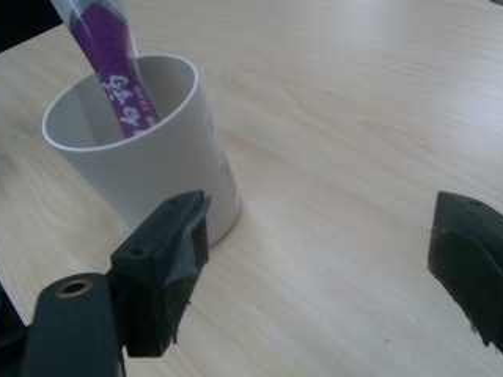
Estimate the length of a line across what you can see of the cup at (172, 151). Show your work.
Physical span ≈ 6.7 cm
Opposite edges: (86, 181), (219, 135)
Span in pixels = √((219 − 86)² + (181 − 135)²) = 141 px
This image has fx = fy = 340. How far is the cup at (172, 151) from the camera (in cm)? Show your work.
Depth = focal length × physical span / span in pixels = 340 × 6.7 / 141 = 16.2 cm
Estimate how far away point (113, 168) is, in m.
0.15
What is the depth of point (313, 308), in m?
0.18
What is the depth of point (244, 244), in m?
0.21
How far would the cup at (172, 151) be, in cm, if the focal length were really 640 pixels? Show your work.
Depth = focal length × physical span / span in pixels = 640 × 6.7 / 141 = 30.4 cm
